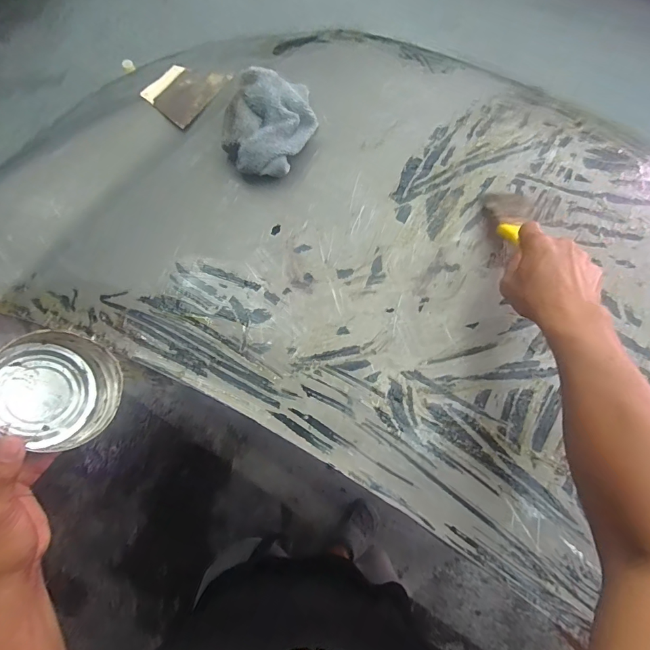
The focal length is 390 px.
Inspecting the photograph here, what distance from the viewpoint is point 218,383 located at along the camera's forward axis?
48.6cm

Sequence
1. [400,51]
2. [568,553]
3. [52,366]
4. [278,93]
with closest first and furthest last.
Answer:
1. [52,366]
2. [568,553]
3. [278,93]
4. [400,51]

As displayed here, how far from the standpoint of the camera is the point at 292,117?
0.545m

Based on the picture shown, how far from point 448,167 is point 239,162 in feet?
1.002

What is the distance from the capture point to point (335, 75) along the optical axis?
641mm

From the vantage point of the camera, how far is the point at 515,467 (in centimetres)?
46.0

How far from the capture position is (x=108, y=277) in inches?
20.97

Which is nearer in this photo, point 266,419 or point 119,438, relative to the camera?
point 266,419

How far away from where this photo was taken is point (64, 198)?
57.3 centimetres

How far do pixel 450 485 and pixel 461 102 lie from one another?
0.577 meters

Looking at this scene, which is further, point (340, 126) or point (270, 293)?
point (340, 126)

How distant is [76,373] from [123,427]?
1071mm

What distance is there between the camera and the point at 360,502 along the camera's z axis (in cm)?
126.5

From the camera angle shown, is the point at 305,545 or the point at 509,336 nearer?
the point at 509,336

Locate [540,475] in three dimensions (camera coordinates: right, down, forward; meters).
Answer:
(0.253, 0.177, 0.459)

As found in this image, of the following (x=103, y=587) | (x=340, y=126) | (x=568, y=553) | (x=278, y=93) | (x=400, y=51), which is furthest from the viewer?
(x=103, y=587)

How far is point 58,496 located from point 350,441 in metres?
1.271

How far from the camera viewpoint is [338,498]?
1272 millimetres

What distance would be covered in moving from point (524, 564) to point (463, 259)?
0.371 m

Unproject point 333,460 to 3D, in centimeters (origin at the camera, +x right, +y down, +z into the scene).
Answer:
(1.0, 16.0, 46.0)

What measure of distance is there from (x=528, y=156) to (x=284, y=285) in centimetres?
42.4

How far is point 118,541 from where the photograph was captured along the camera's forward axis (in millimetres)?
1252

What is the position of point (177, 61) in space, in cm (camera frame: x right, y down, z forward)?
(-26.0, -46.6, 69.1)
